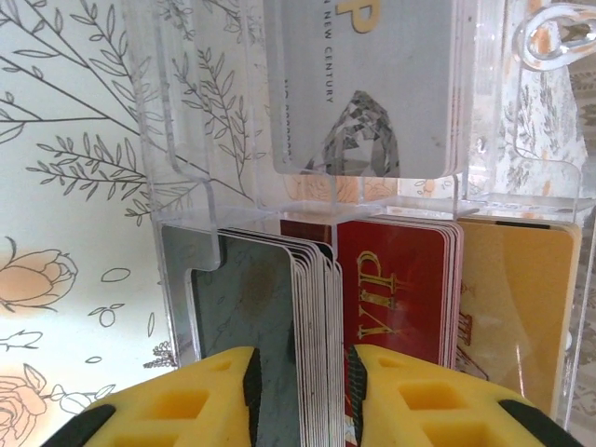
Input: Distance from point (128, 68) to point (567, 40) in centimetres? A rough figure will do.
Output: ~43 cm
Input: Can you tell me whether point (161, 412) or point (575, 186) is closer to the camera?
Output: point (161, 412)
Input: Of point (257, 412) and point (128, 68), which lies nearer to the camera?
Output: point (257, 412)
Input: Give me the direct distance from point (575, 186) to point (127, 38). Measure in centimetres. A rough figure will do.
Output: ~55 cm
